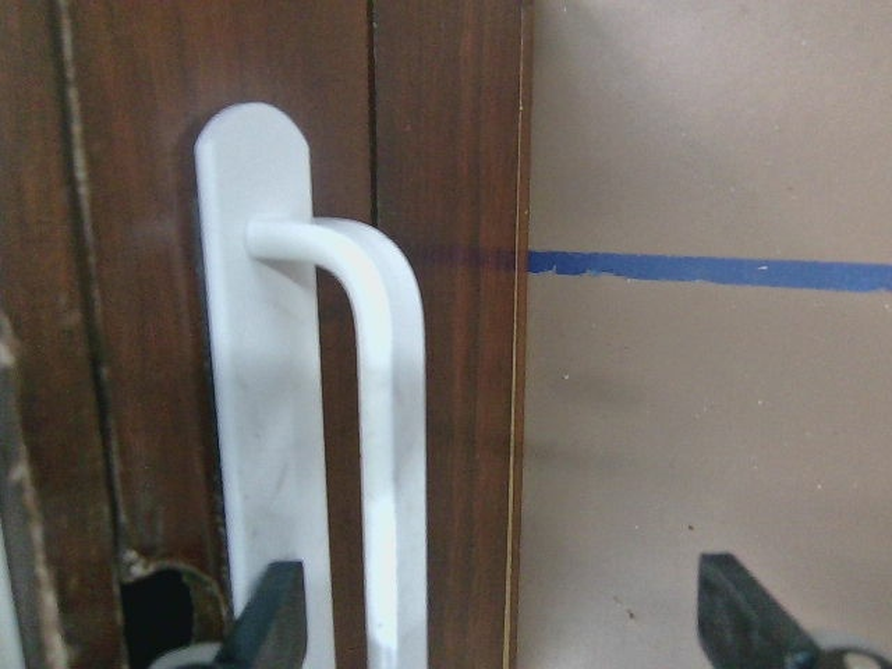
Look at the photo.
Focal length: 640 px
Please tell me how far I should go up or down in the gripper frame to center on the white bar handle seen at 375,445. -> 42 mm up
The white bar handle seen at 375,445 sideways from the fingers: how far? -> 26 mm to the left
I'd like the distance from the camera to the white bar handle seen at 375,445. -> 119 mm
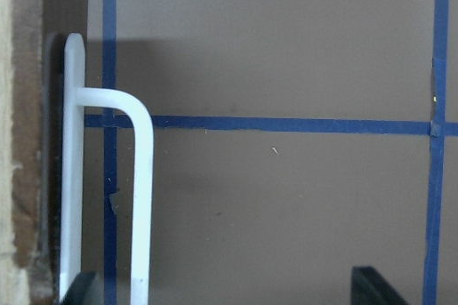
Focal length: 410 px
Please tell me how far I should go up or down in the gripper frame to center on the handle seen at 140,180. -> 34 mm up
The handle seen at 140,180 sideways from the fingers: how far? -> 35 mm to the left
I'd like the distance from the camera to the handle seen at 140,180. -> 179 mm
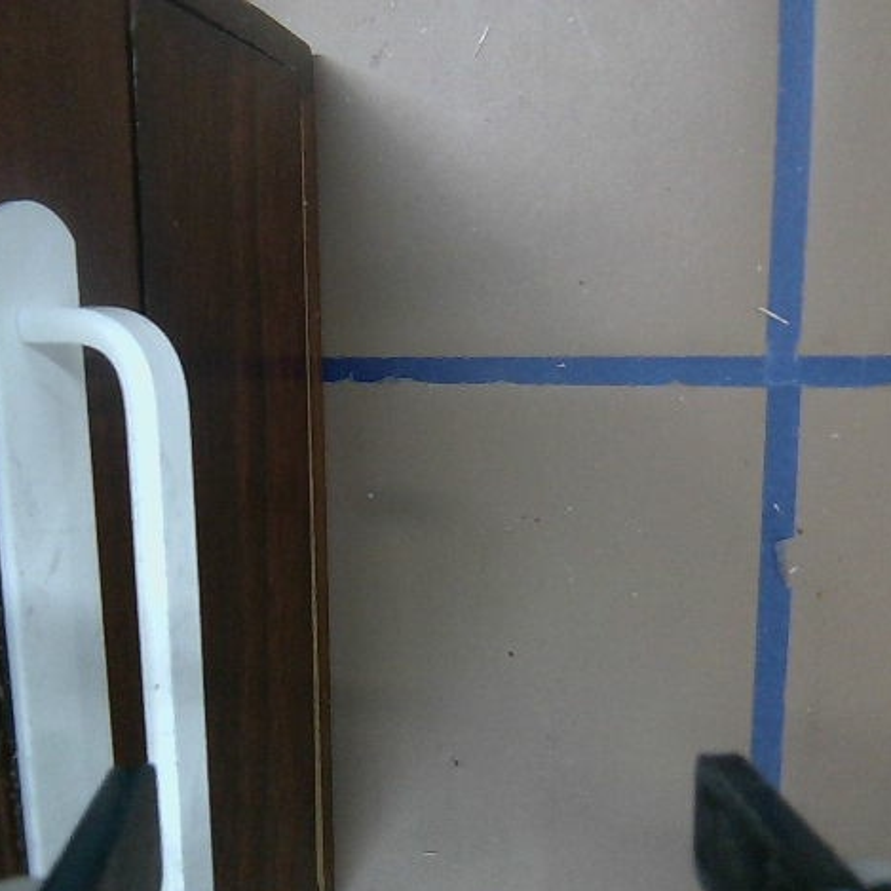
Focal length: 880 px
Please tell me how far I should go up or down in the gripper frame to center on the drawer seen at 219,380. -> 71 mm up
The white bar handle seen at 154,568 sideways from the fingers: how far? -> 53 mm to the left
I'd like the distance from the camera to the drawer seen at 219,380. -> 261 mm
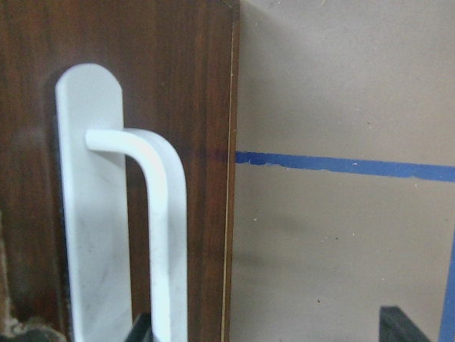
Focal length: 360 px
Please tell me how far I should go up or down in the gripper frame to center on the white bar handle seen at 166,231. -> 47 mm up
The white bar handle seen at 166,231 sideways from the fingers: how far? -> 37 mm to the left
I'd like the distance from the camera to the white bar handle seen at 166,231. -> 121 mm
